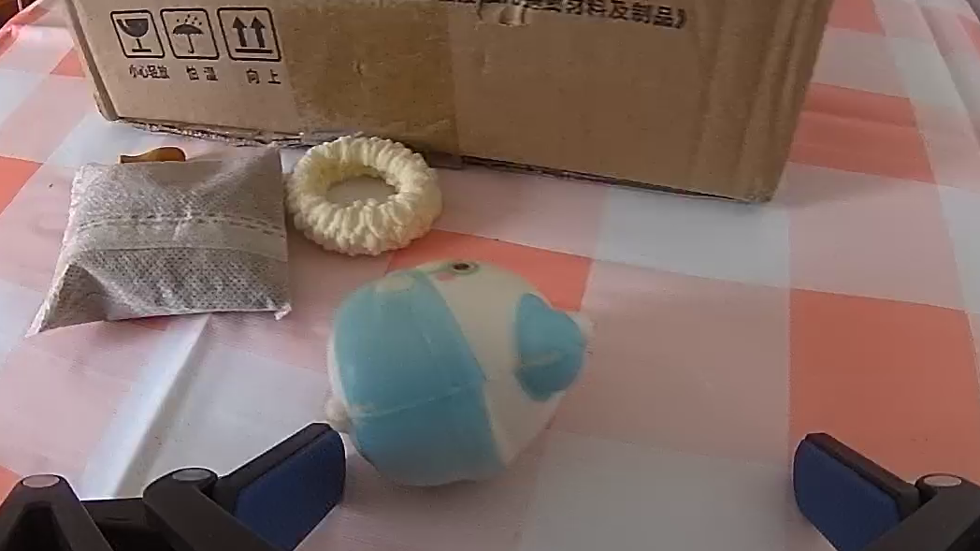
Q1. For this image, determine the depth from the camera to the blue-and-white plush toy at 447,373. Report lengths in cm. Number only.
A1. 11.9

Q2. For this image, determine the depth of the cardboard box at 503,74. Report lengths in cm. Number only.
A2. 18.3

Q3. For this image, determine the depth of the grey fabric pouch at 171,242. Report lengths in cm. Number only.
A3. 15.7

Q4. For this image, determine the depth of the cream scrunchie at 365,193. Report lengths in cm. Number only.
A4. 19.3

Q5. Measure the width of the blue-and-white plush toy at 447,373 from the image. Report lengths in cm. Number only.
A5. 4.5

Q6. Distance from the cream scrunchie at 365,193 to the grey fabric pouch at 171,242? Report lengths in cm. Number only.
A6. 5.8

